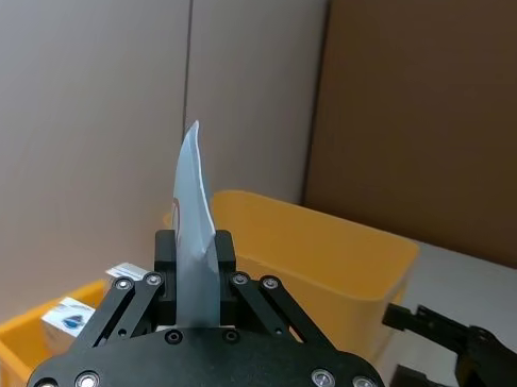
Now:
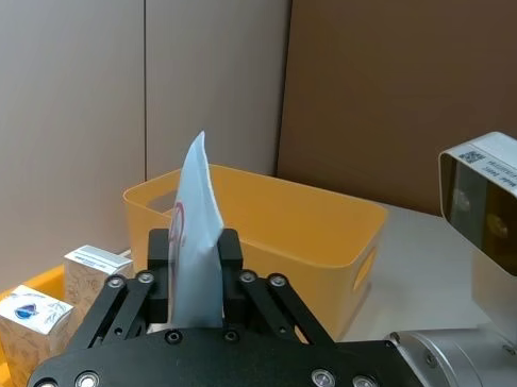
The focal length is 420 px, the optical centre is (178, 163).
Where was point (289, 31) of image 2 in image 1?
[322, 66]
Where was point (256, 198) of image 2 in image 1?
[286, 227]
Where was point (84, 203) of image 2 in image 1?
[121, 222]
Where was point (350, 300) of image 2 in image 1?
[379, 332]
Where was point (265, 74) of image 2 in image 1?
[297, 107]
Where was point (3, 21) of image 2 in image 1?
[63, 51]
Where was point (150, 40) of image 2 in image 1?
[191, 72]
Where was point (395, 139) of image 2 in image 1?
[425, 176]
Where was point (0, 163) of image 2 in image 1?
[50, 180]
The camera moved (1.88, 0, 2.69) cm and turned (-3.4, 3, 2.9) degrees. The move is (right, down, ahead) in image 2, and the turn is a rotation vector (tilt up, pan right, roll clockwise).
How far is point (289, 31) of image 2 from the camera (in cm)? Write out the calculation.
Same point in image 1: (322, 66)
Lens distortion: small
Without the rotation = (322, 66) rotated by (3.4, -3, -2.9) degrees = (294, 35)
Shift in x = 294 − 289 = 5 px, too small to triangulate
Depth by eye ≈ 91.4 cm
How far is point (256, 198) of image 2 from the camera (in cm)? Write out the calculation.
Same point in image 1: (286, 227)
Lens distortion: small
Without the rotation = (286, 227) rotated by (3.4, -3, -2.9) degrees = (265, 196)
Shift in x = 265 − 256 = 9 px, too small to triangulate
Depth by eye ≈ 64.0 cm
